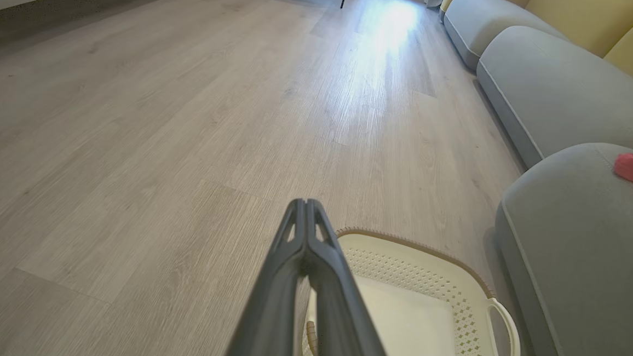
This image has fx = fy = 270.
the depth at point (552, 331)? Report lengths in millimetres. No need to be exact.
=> 451 mm
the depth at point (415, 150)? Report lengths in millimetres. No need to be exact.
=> 950 mm
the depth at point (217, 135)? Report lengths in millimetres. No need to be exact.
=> 767 mm
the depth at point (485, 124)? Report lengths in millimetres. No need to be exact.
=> 1238 mm
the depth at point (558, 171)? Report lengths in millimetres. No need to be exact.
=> 544 mm
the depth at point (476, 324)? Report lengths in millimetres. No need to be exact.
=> 433 mm
